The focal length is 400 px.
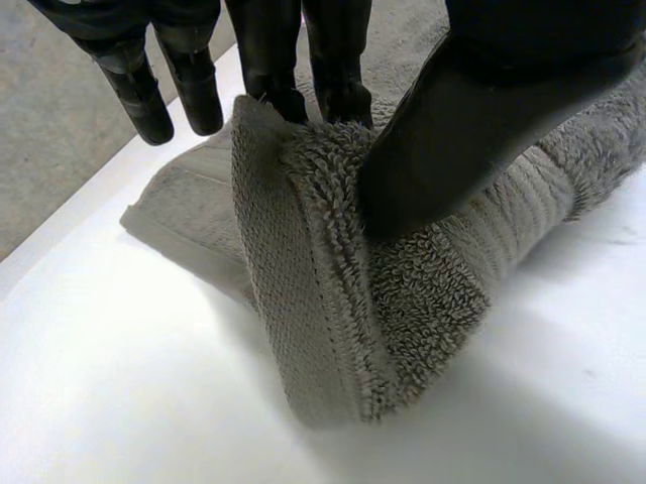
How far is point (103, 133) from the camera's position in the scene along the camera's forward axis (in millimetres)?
547

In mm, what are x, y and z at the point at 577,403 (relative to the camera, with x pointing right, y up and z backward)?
(109, -68, -169)

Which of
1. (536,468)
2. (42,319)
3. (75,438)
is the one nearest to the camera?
(536,468)

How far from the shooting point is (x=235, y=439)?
0.673ft

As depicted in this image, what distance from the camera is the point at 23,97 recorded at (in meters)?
0.485

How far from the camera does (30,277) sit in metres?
0.413

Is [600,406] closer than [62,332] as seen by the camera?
Yes

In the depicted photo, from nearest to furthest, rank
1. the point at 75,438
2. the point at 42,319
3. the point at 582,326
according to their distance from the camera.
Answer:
the point at 582,326
the point at 75,438
the point at 42,319

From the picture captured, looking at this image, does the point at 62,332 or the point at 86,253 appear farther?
the point at 86,253

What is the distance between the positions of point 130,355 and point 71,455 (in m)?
0.064

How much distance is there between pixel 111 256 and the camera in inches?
14.14

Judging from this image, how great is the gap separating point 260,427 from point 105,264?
235 mm

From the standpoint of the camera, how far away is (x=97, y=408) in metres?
0.252

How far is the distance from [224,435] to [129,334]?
0.388 feet

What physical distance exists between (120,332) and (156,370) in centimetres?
6.0

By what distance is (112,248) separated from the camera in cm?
36.8

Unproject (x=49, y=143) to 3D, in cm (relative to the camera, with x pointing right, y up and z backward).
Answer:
(-36.0, 13.4, -51.5)

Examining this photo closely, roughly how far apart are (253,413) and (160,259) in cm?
16.4

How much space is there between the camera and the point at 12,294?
407 mm

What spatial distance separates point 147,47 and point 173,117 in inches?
4.14

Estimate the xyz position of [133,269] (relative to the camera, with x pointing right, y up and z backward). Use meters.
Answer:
(-0.158, -0.020, -0.327)

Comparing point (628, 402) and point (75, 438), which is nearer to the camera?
point (628, 402)

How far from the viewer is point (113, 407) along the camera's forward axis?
246 millimetres
